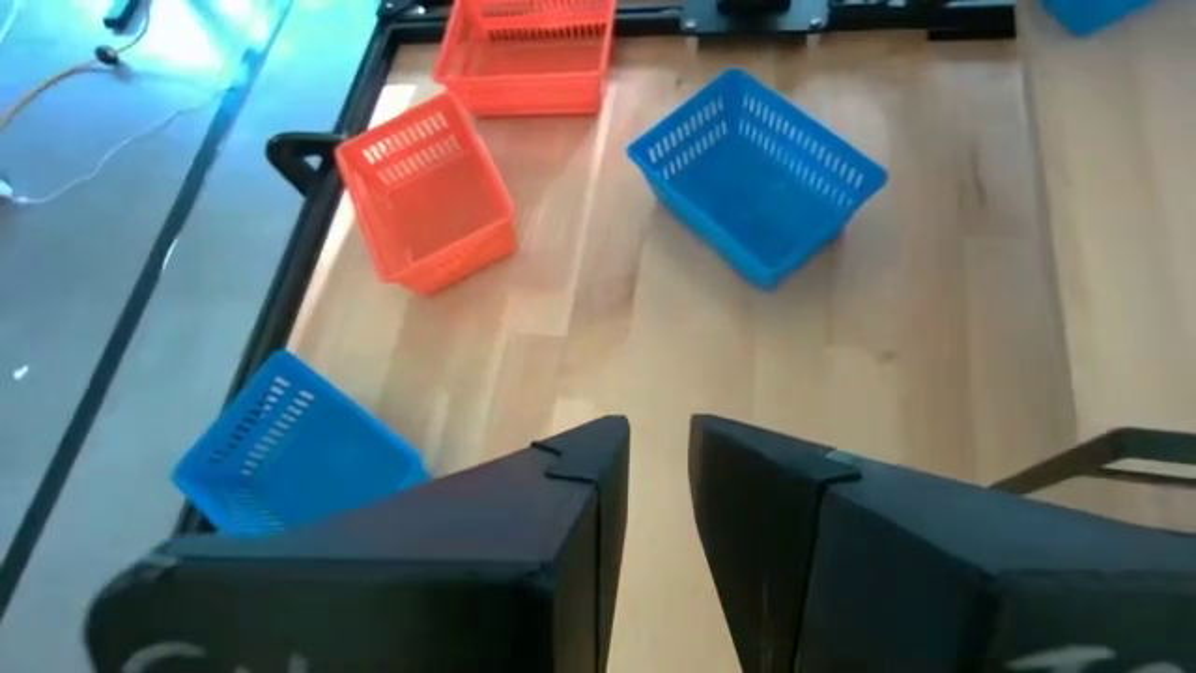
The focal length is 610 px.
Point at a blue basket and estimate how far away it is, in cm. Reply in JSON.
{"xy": [754, 174], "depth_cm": 50.1}
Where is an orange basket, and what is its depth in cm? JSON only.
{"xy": [425, 187], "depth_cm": 56.4}
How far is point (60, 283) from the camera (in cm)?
168.8
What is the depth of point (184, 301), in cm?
158.6
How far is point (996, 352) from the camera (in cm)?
41.0
